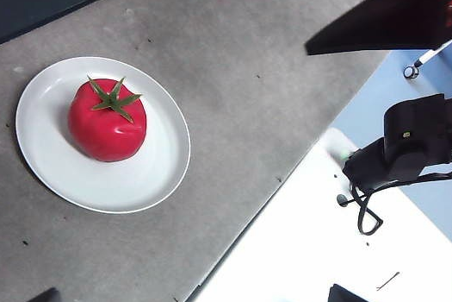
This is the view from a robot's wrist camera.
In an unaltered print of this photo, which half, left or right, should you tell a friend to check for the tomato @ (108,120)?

left

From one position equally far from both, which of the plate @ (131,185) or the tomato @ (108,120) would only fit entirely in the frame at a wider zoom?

the plate

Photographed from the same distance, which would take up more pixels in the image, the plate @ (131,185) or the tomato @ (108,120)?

the plate

